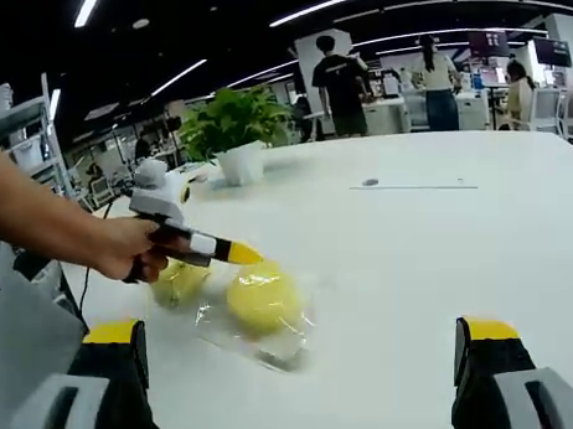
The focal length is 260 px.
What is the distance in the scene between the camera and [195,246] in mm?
292

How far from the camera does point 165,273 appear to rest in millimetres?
365

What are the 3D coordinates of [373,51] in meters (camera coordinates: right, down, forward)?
(2.072, -3.960, 5.179)

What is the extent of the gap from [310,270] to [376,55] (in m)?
6.60

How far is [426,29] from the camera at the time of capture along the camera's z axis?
13.709 ft

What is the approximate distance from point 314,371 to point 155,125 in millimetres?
6419

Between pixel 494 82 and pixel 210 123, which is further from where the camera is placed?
pixel 494 82

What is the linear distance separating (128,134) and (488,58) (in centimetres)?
685.6

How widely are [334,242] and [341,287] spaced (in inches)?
4.25

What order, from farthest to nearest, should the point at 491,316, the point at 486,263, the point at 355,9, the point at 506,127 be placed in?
1. the point at 355,9
2. the point at 506,127
3. the point at 486,263
4. the point at 491,316

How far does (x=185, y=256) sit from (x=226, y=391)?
179 millimetres

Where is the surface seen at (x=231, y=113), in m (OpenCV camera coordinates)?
(-0.173, -0.310, 0.750)

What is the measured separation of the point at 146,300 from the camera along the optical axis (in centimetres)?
38.0

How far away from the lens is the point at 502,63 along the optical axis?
6.364 ft

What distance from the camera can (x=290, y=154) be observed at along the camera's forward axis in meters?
1.13

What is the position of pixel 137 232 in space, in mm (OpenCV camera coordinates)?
(-176, 22, 271)

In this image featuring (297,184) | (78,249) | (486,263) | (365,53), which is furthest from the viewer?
(365,53)

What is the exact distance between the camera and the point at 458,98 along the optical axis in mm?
2269

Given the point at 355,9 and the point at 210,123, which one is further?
the point at 355,9

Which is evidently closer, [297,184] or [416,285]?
[416,285]

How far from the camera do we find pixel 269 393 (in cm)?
19.8

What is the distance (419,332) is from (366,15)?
615.4 cm

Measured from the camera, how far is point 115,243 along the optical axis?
25.7 cm
